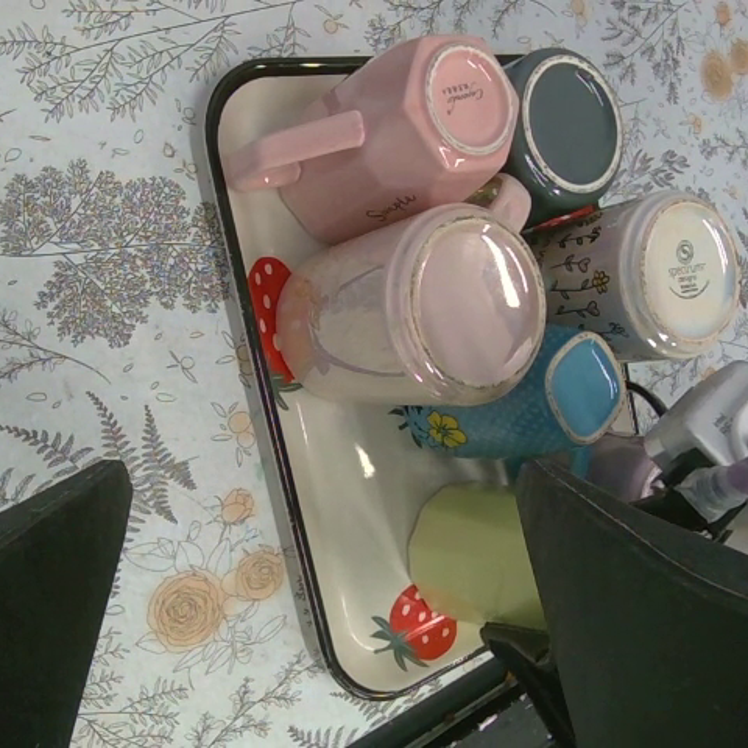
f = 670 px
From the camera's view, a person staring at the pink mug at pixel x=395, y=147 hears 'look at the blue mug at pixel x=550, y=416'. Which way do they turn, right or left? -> right
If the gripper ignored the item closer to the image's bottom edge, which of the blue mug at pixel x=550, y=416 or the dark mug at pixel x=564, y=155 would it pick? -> the dark mug
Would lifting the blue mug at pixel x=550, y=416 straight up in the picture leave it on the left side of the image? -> no
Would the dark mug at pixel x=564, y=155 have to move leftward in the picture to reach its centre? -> yes
